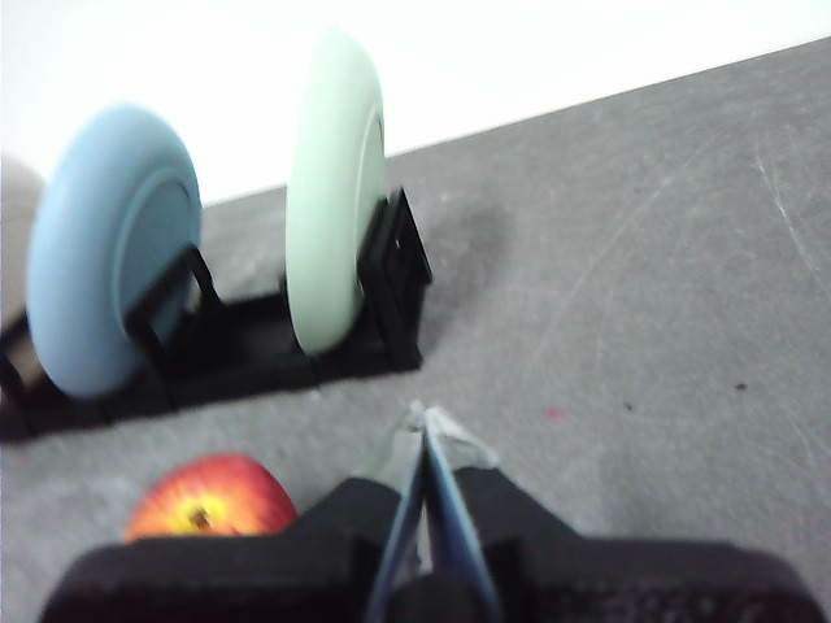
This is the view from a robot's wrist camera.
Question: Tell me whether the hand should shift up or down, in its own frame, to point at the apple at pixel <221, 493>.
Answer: down

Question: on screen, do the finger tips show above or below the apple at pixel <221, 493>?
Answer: above

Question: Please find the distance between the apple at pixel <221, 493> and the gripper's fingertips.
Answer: 5.7 in

